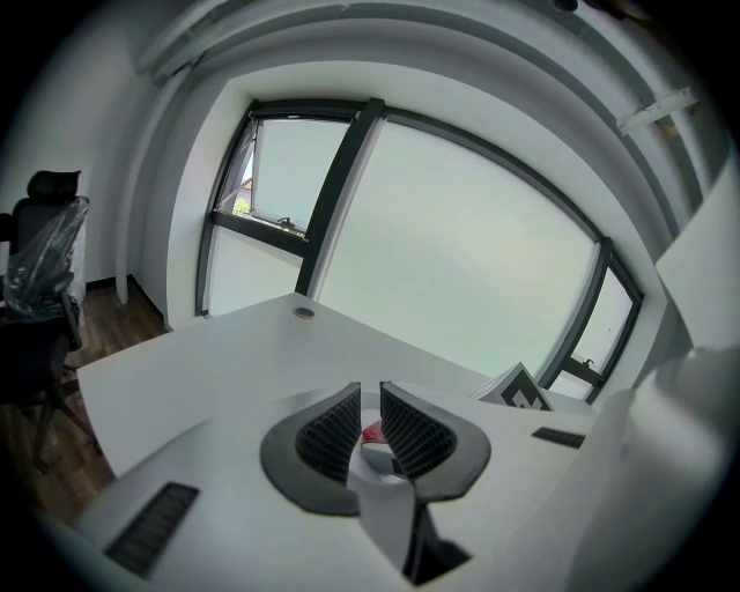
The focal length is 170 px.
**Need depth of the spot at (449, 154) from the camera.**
69.9 cm

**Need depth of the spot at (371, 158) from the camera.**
76.3 cm

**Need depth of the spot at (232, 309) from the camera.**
108.1 cm

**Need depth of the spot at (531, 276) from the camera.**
74.8 cm

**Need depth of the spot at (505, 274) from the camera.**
77.1 cm

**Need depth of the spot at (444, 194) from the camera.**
74.7 cm

